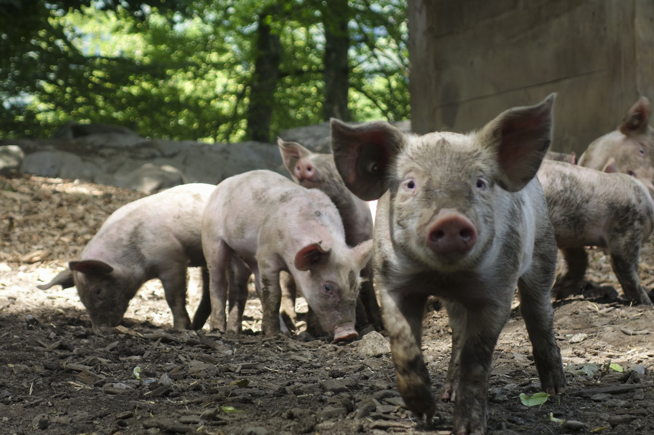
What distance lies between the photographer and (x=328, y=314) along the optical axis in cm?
577

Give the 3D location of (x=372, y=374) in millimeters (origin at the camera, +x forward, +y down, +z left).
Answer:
(4424, 971, -283)

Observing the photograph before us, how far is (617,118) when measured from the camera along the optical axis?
8281mm

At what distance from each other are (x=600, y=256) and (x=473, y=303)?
20.5 feet

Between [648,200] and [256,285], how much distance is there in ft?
11.8

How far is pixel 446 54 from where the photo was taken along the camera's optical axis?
33.8 feet

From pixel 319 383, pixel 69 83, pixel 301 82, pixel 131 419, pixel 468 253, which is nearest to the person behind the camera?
pixel 468 253

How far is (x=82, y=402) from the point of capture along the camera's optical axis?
368 cm

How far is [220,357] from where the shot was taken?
15.8 ft

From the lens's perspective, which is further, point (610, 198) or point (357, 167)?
point (610, 198)

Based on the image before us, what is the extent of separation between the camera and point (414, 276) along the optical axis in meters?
3.11

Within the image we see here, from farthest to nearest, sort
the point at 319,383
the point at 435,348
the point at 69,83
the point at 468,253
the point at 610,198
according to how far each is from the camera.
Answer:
the point at 69,83, the point at 610,198, the point at 435,348, the point at 319,383, the point at 468,253

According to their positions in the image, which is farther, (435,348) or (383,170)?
(435,348)

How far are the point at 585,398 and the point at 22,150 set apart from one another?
39.1 ft

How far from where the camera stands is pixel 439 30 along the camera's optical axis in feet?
34.1

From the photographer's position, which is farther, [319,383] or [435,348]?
[435,348]

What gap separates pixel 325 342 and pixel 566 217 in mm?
2281

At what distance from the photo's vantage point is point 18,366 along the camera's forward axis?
4.22 m

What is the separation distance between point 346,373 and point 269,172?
2938 mm

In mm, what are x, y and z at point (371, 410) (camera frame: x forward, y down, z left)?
(3465, 937, -215)

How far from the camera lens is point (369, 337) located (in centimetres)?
530

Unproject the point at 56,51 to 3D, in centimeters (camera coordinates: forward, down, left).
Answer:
(1601, -378, 613)

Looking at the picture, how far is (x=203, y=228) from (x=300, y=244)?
1340mm
